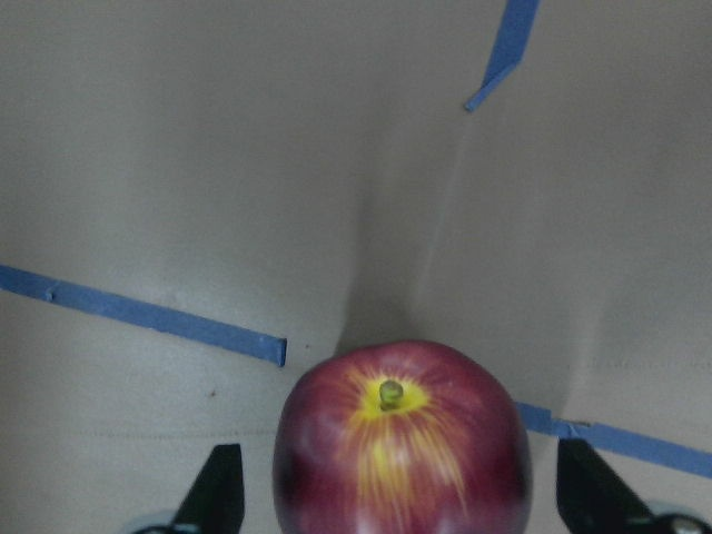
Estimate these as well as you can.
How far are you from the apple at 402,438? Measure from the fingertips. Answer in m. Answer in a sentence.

The apple at 402,438 sits 0.035 meters from the gripper's fingertips.

